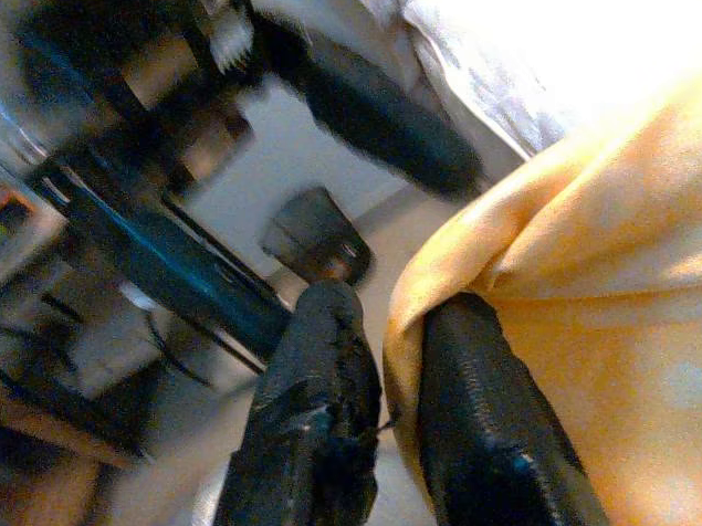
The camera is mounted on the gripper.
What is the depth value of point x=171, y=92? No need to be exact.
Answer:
I'd estimate 12 centimetres.
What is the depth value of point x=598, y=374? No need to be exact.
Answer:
I'd estimate 9 centimetres.
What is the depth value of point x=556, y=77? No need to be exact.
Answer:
I'd estimate 41 centimetres.
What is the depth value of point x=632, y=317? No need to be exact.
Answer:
I'd estimate 9 centimetres.
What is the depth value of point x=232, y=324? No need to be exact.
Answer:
I'd estimate 10 centimetres.
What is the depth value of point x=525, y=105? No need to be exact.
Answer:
I'd estimate 46 centimetres.
